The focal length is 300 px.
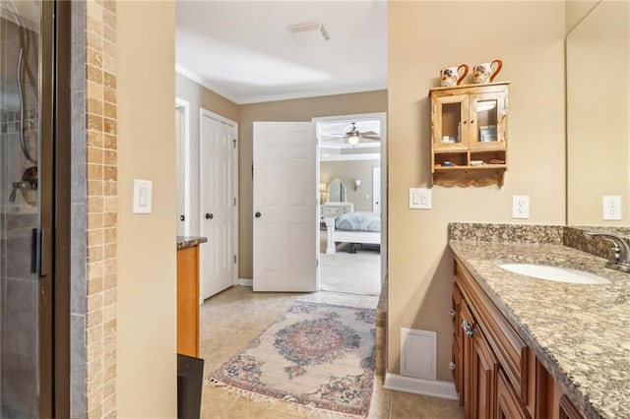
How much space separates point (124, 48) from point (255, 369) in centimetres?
192

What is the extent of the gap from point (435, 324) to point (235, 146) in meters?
3.16

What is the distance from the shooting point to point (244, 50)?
2.72 metres

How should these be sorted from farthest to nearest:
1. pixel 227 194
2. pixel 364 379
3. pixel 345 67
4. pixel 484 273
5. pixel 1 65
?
pixel 227 194
pixel 345 67
pixel 364 379
pixel 484 273
pixel 1 65

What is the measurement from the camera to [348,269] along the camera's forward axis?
15.8 ft

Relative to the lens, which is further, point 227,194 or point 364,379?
point 227,194

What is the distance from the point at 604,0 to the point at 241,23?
215 cm

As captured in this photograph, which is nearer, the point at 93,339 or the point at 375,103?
the point at 93,339

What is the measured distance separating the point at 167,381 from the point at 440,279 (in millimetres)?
1469

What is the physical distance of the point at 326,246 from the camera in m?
6.83

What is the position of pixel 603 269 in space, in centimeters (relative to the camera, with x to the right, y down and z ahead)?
(109, 23, 113)

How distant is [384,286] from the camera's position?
2500 mm

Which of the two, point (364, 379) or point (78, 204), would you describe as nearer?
point (78, 204)

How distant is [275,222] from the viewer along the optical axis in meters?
3.65

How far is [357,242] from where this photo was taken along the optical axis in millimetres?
6121

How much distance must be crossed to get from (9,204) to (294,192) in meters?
2.89

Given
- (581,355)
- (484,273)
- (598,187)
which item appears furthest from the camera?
(598,187)

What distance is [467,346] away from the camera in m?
1.33

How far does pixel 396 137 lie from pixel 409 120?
0.12 m

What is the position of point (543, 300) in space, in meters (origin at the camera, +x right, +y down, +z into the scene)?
(0.59, 0.24, 0.78)

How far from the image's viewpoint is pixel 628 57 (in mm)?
1256

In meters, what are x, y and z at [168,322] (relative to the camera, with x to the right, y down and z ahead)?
(-0.55, 0.43, 1.14)

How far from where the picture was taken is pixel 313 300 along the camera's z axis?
336cm
